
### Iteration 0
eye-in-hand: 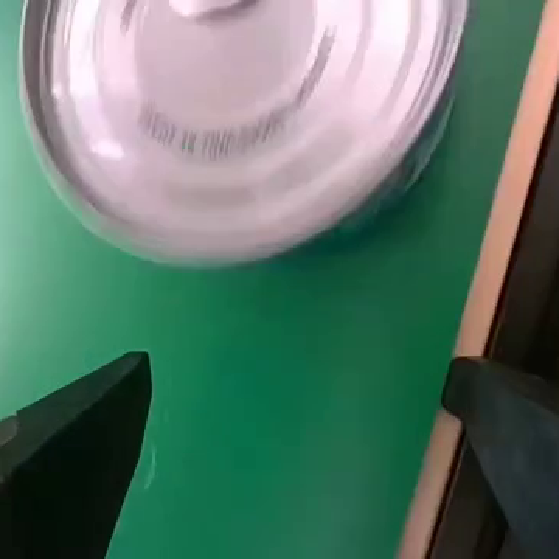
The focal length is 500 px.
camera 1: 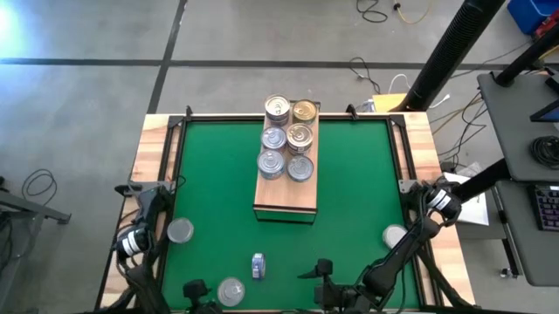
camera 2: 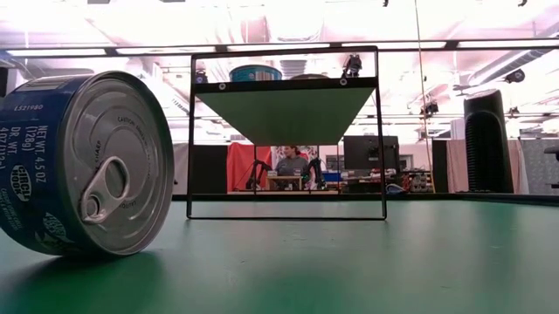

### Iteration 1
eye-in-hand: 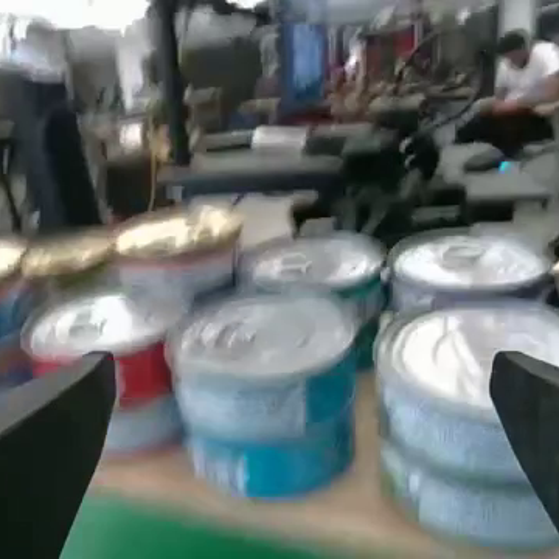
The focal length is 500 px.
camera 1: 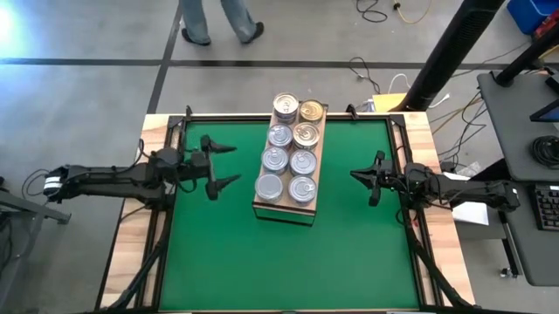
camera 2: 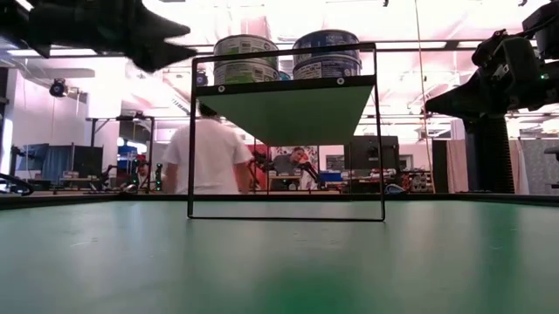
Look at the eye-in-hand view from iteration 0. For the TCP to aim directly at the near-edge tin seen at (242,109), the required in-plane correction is 1.3 centimeters to the left and 5.4 centimeters up.
